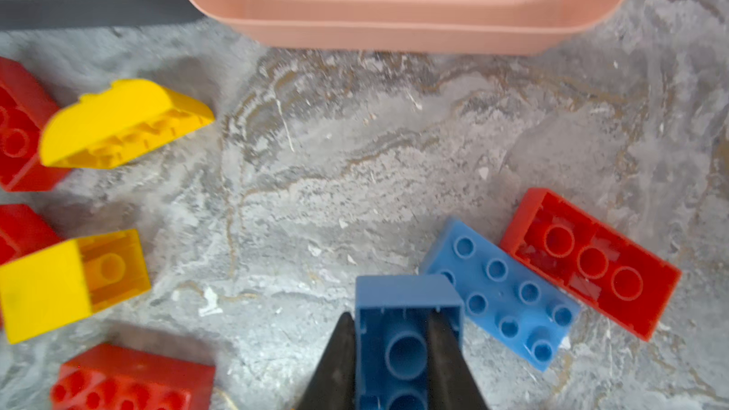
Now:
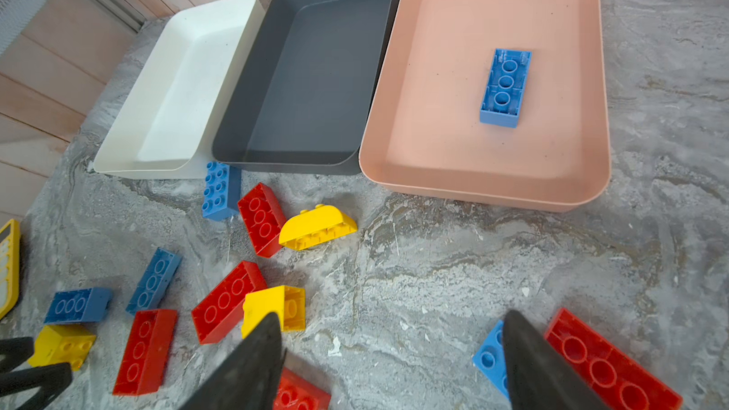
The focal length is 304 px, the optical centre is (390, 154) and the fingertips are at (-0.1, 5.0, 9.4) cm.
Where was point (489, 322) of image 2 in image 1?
[437, 222]
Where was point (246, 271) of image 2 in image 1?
out of view
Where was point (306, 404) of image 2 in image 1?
[167, 406]
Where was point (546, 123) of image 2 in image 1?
out of view
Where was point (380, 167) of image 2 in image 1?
[236, 4]
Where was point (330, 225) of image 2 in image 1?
[151, 117]
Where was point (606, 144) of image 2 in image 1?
out of view
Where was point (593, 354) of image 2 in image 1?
[581, 241]
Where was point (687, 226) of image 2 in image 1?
[679, 58]
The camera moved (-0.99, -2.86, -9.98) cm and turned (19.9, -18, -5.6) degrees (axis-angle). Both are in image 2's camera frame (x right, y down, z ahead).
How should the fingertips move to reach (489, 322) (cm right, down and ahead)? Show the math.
Same point in image 1: (437, 222)
Lens distortion: small
Corrected for the turn = (437, 222) rotated by (-19.9, 18, 5.6) degrees = (547, 377)
Shift in x = 547 - 489 = 58 px
Pixels from centre = 547 - 390 = 157 px
Depth = (focal length * move right - pixels from centre * move ahead) / shift = (304 * (-0.99) - 157 * (-9.98)) / 58 = (-300.96 - (-1566.86)) / 58 = 1265.9 / 58 = 21.8 cm
Right of the camera ≈ 7.2 cm
Down from the camera ≈ 11.3 cm
Offset = (right, down, depth) - fingertips = (7.2, 11.3, 21.8) - (-0.1, 5.0, 9.4) = (7.3, 6.3, 12.4) cm
Between the fingers? no
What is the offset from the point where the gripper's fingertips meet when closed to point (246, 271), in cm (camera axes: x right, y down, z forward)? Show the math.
Same point in image 1: out of view, so can't triangulate
Depth by eye ≈ 28.1 cm
Right of the camera ≈ -13.3 cm
Down from the camera ≈ 10.1 cm
Offset = (right, down, depth) - fingertips = (-13.3, 10.1, 28.1) - (-0.1, 5.0, 9.4) = (-13.2, 5.1, 18.7) cm
Between the fingers? no
